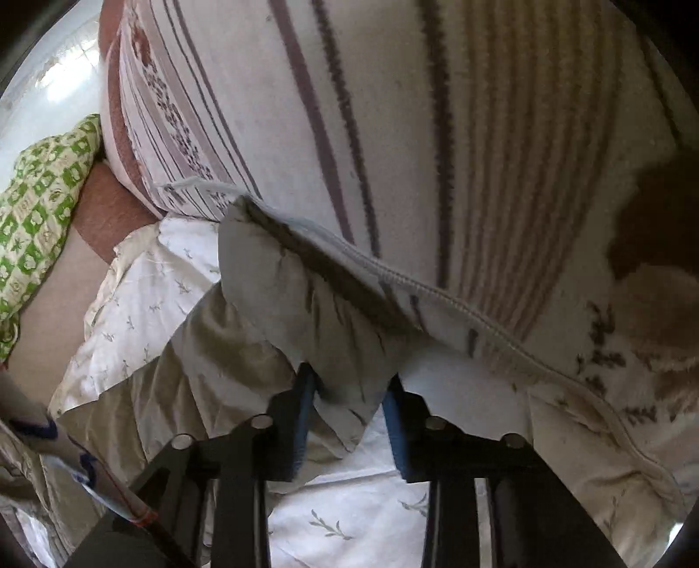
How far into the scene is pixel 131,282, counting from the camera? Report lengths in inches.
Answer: I'd estimate 11.6 in.
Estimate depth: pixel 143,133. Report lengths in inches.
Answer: Estimated at 6.2 in.
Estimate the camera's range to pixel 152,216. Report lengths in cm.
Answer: It's roughly 35.2 cm from the lens.
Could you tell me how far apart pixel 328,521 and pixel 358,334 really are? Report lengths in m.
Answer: Close to 0.118 m.
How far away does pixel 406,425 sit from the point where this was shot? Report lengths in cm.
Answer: 7.7 cm from the camera.
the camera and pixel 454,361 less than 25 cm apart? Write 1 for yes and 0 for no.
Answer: 1
